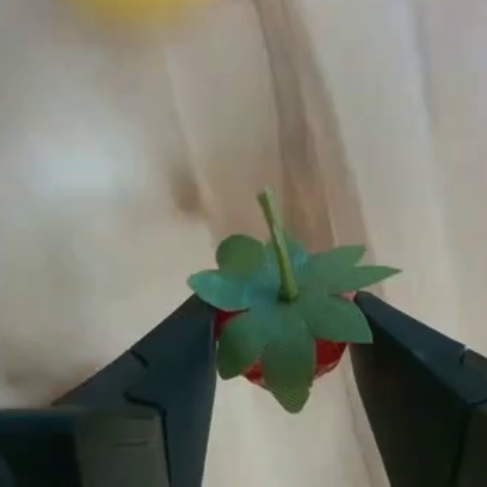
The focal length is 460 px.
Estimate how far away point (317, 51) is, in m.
0.161
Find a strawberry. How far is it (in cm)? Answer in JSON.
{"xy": [278, 289], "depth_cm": 9.8}
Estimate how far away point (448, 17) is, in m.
0.165
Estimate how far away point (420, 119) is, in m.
0.170
